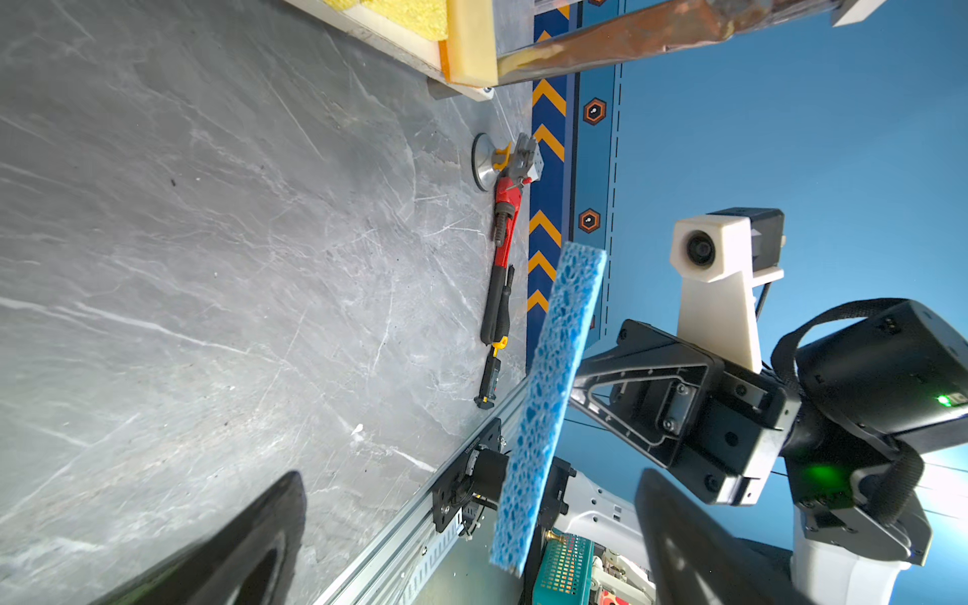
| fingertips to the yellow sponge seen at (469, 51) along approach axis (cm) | 28 |
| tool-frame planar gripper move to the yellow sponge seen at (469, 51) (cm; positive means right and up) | 0, 13 |
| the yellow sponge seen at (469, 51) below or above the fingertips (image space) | above |
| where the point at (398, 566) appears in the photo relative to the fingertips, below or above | below |
